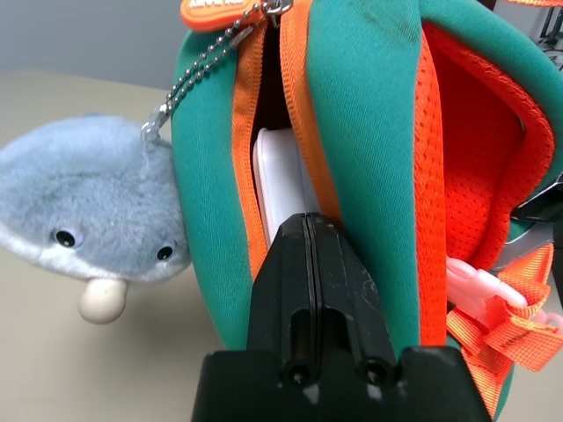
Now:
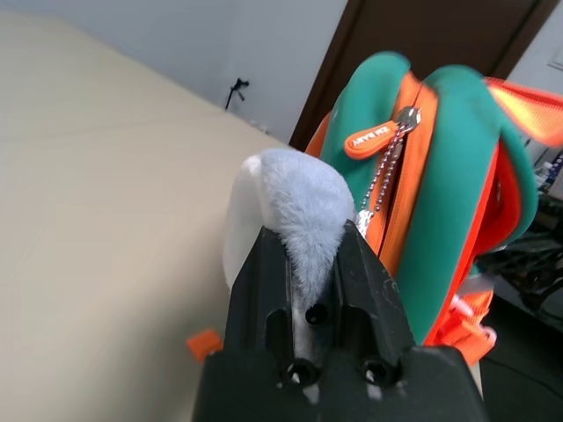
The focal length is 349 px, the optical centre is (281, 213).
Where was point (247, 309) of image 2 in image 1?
on the gripper
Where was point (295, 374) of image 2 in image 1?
on the gripper
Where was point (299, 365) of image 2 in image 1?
on the gripper
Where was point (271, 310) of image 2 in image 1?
on the gripper
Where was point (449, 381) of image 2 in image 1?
on the gripper
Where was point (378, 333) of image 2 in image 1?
on the gripper
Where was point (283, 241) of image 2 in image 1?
moved
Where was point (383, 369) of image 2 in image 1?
on the gripper
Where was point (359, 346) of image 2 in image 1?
on the gripper
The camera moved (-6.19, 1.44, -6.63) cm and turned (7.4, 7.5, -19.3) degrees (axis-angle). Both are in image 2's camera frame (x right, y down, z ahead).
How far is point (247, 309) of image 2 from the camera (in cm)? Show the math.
Same point in image 1: it moves with the camera, so can't triangulate
Depth ≈ 8.3 cm
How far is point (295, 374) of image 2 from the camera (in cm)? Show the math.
Same point in image 1: it moves with the camera, so can't triangulate
Depth ≈ 6.3 cm
